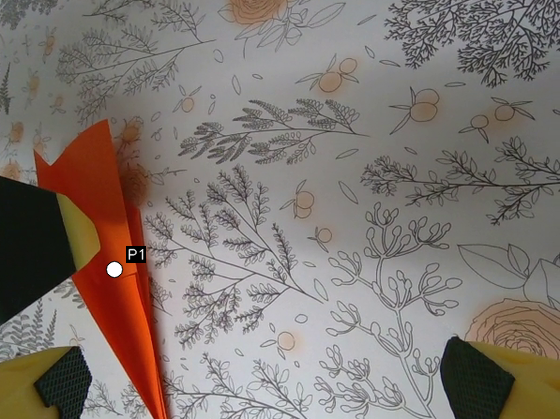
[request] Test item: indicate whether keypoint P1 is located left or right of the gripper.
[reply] Left
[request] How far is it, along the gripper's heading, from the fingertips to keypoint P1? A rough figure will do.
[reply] 121 mm
